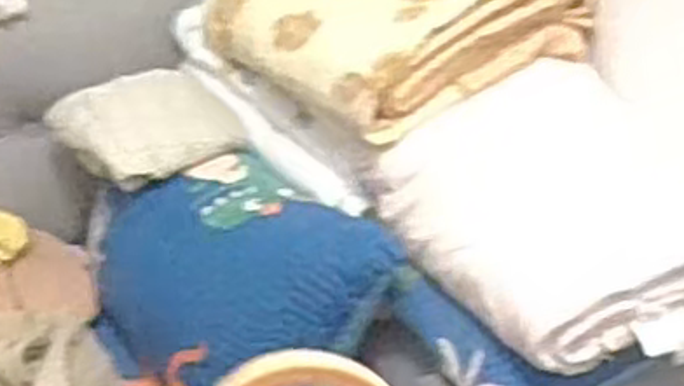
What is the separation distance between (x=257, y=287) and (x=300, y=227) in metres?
0.10

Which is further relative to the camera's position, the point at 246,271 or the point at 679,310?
the point at 246,271

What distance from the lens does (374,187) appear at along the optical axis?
1470 millimetres

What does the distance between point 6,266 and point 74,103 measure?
0.26 meters

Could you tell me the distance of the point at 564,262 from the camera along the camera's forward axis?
1.37 meters

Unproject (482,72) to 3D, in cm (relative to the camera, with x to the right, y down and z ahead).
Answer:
(17.9, -15.3, 145.5)

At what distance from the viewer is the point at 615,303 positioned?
119.9cm

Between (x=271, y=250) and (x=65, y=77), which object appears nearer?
(x=271, y=250)

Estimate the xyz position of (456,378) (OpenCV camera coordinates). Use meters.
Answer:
(0.136, 0.220, 1.321)

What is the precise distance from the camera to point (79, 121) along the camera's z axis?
1584 mm

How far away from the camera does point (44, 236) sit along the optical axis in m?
1.71

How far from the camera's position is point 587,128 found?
4.869 ft

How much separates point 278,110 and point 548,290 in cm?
47.8

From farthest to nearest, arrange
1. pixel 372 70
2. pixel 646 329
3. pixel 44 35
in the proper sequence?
pixel 44 35 > pixel 372 70 > pixel 646 329

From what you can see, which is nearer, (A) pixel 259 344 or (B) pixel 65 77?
(A) pixel 259 344

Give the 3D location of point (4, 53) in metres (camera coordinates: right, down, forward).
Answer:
(-0.505, -0.207, 1.702)

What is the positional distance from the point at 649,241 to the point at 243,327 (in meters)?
0.53

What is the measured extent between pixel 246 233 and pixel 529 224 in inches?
14.18

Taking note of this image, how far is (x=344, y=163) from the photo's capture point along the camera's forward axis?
1.50 meters

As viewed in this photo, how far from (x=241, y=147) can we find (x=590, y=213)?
513mm

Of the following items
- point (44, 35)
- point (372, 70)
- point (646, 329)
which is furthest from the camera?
point (44, 35)

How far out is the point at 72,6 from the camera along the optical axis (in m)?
1.75

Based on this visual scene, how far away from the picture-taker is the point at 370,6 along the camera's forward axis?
1528 mm
